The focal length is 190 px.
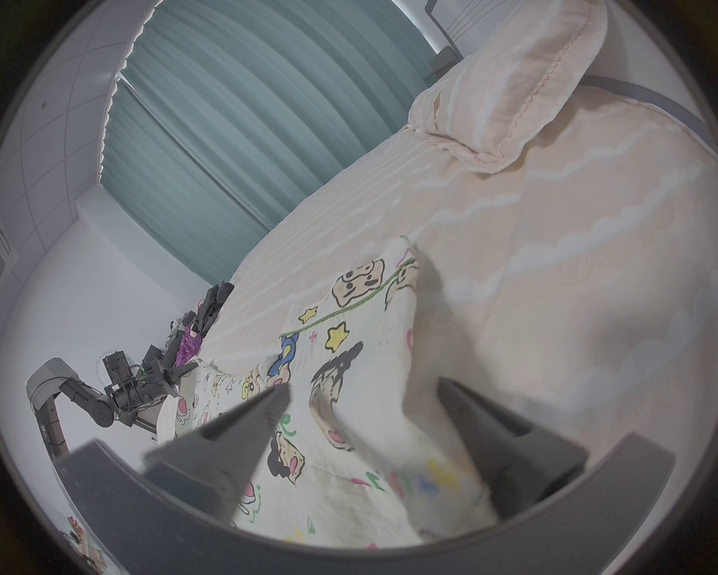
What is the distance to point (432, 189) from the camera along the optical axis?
19.6 centimetres

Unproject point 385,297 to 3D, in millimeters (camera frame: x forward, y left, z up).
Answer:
(124, -18, -6)

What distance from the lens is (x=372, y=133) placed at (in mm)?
1028

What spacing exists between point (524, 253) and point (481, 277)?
3.2 centimetres

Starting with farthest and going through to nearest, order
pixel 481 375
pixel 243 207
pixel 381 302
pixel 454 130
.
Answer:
pixel 243 207
pixel 454 130
pixel 381 302
pixel 481 375

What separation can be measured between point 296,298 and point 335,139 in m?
1.279

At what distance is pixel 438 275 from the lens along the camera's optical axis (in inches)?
4.94

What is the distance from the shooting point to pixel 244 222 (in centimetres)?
155.0

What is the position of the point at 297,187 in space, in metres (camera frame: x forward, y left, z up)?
(1.328, 0.465, 0.761)

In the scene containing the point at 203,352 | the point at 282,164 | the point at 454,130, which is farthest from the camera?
the point at 282,164

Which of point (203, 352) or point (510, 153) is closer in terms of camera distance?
point (510, 153)

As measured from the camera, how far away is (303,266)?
1.020ft

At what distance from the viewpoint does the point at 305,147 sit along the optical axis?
1111 mm

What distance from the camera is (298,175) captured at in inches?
49.71

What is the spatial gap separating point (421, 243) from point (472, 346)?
95mm

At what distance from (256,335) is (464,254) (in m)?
0.292

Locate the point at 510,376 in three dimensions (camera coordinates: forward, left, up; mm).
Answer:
(66, -66, -38)

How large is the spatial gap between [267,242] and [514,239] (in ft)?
3.685

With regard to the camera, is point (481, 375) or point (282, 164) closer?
point (481, 375)

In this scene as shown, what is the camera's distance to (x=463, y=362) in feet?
0.270

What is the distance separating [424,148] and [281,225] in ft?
3.195

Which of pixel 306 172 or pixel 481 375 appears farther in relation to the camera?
pixel 306 172

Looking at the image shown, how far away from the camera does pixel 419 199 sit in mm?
202
